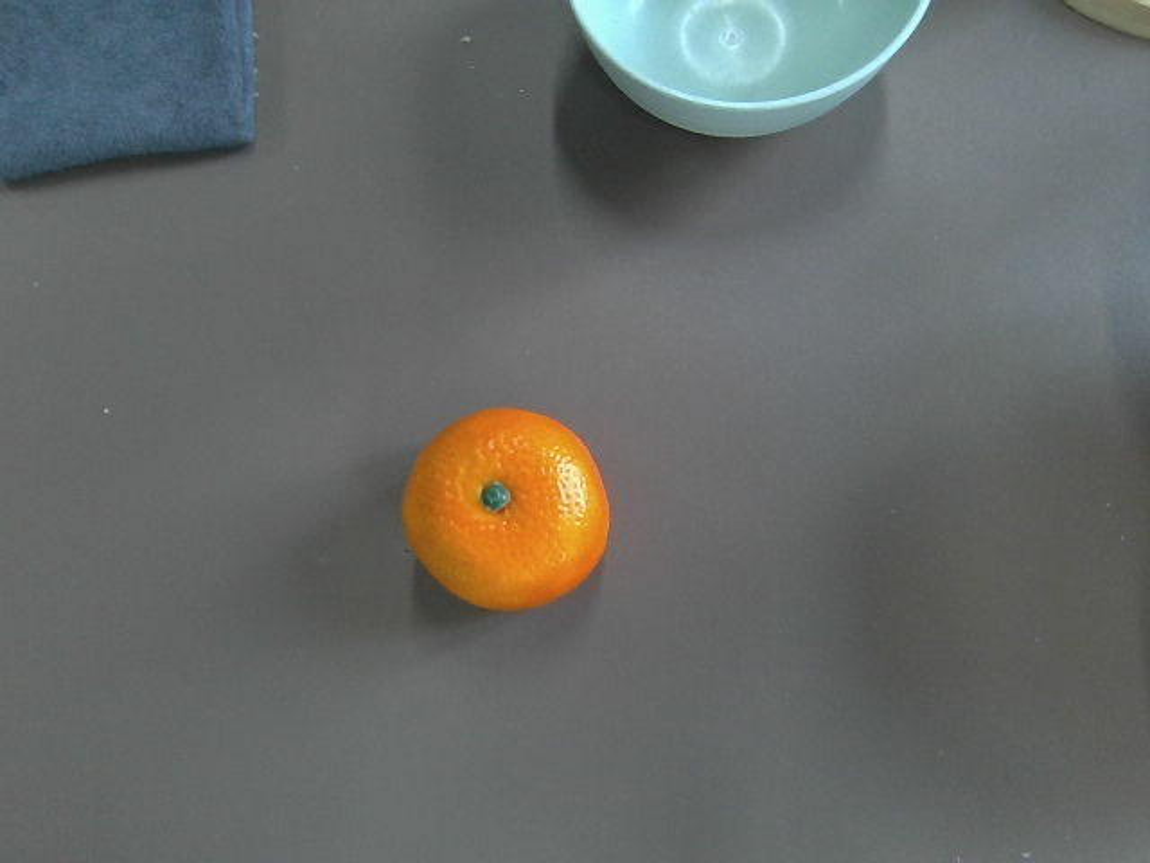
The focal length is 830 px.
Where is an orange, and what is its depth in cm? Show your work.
Location: (505, 495)
Opposite edges: (436, 437), (581, 582)
Span in pixels = sqrt((581 - 436)^2 + (582 - 437)^2) = 205 px
True span ≈ 6.9 cm
Distance from the camera = focal length * true span / span in pixels = 830 * 6.9 / 205 = 27.9 cm
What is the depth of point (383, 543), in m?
0.326
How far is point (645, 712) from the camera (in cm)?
30.7
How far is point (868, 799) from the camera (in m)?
0.295
